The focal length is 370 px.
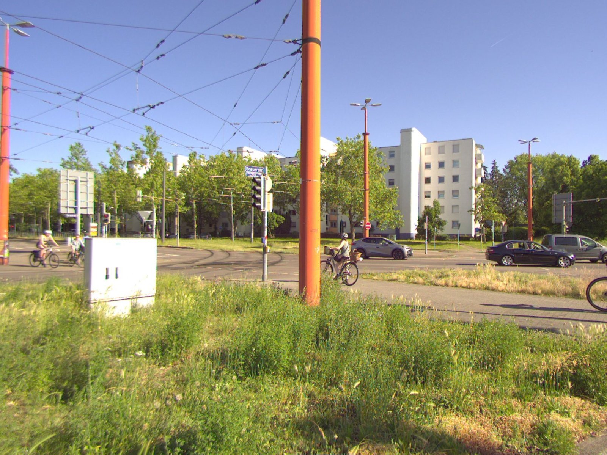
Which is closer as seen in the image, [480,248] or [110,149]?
[480,248]

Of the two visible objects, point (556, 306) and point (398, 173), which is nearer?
point (556, 306)

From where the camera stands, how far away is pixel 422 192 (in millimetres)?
72112

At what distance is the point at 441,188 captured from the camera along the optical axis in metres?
70.2

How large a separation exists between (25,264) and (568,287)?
23.4 m

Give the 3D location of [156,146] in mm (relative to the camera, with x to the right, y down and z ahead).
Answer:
(-18249, -9736, 48047)

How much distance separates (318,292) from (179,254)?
74.4ft

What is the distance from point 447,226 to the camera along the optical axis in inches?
2729

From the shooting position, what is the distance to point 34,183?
64065 mm

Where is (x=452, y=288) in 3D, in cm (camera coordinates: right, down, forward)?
(420, 165, 1023)

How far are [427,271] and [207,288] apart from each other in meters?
8.35

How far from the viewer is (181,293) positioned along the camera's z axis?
7.94 metres

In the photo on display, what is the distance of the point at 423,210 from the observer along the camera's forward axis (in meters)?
59.3

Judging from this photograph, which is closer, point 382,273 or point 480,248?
point 382,273

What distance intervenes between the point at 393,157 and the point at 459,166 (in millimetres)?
13153

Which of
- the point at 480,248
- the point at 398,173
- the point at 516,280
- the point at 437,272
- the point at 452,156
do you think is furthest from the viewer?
the point at 398,173

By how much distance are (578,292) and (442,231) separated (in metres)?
58.5

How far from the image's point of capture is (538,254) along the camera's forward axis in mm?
19084

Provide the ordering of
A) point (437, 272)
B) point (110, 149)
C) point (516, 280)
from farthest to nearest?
point (110, 149) → point (437, 272) → point (516, 280)

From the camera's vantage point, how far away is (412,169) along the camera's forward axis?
69524 millimetres

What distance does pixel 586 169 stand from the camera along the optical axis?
58.9 meters

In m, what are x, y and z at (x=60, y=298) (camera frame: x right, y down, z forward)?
(-3.94, 1.12, 6.38)

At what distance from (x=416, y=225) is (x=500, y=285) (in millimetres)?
49734
